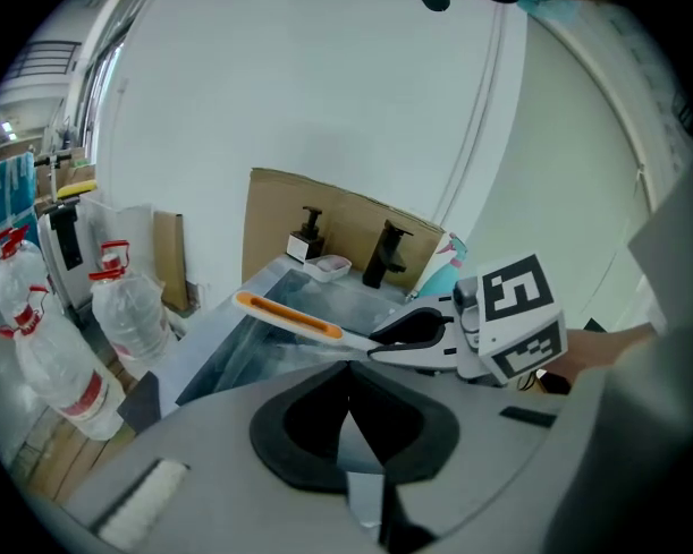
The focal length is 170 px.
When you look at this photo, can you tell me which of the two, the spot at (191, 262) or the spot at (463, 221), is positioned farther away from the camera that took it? the spot at (191, 262)
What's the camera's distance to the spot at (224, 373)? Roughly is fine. 0.20 metres
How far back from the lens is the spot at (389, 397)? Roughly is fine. 0.07 metres
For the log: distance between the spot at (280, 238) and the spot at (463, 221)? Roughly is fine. 0.56 metres
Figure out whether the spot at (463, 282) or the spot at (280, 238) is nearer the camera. the spot at (463, 282)
